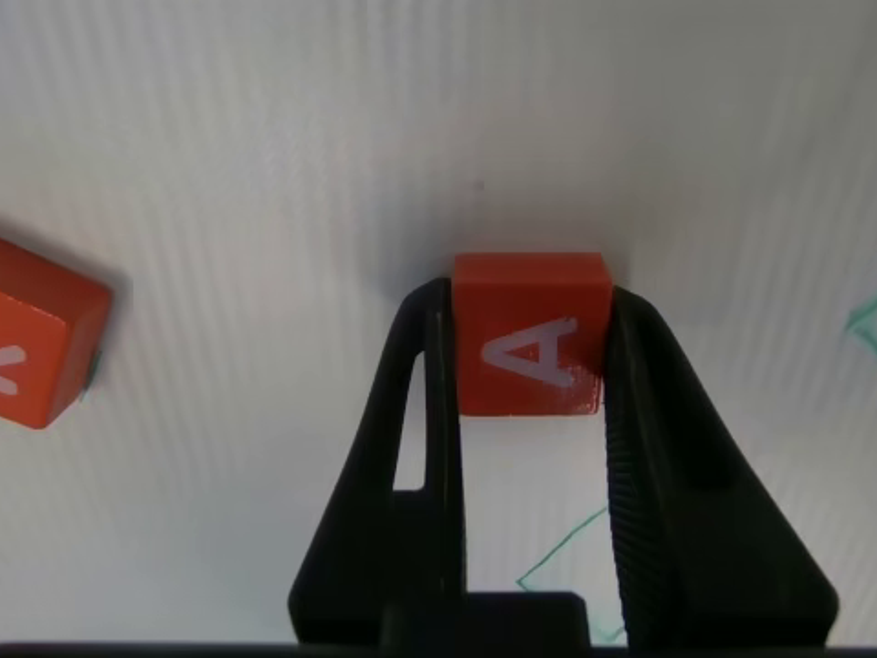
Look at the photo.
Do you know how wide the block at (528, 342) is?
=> roughly 2.7 cm
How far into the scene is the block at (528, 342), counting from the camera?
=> 10.9 cm or so.
